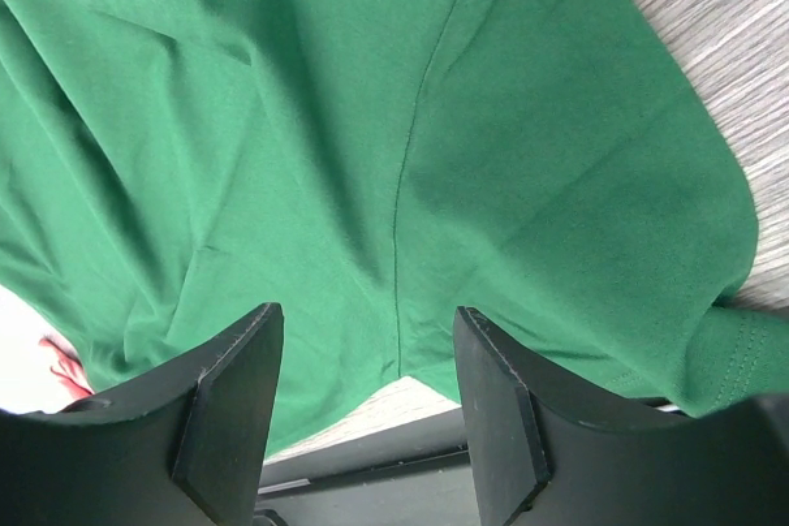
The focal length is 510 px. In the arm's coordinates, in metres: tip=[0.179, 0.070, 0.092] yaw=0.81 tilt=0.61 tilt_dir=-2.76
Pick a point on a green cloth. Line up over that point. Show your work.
Green cloth: at (371, 136)
Spot straight below the gripper: (466, 208)
Error right in the image ≈ -0.046 m
Error up in the image ≈ 0.018 m
Image right, in the arm's axes = (cos(yaw), sin(yaw)) = (cos(0.81), sin(0.81)) = (0.689, 0.724)
Image up, in the arm's axes = (-sin(yaw), cos(yaw)) = (-0.724, 0.689)
Move = error right * image right + error up * image up = -0.046 * (0.689, 0.724) + 0.018 * (-0.724, 0.689) = (-0.045, -0.021) m
Target = tip + move = (0.179, 0.070) + (-0.045, -0.021) = (0.134, 0.049) m
Length of the move = sqrt((-0.045)^2 + (-0.021)^2) = 0.050 m
Lined up before the move (within 0.02 m)? 0.050 >= 0.02, so no
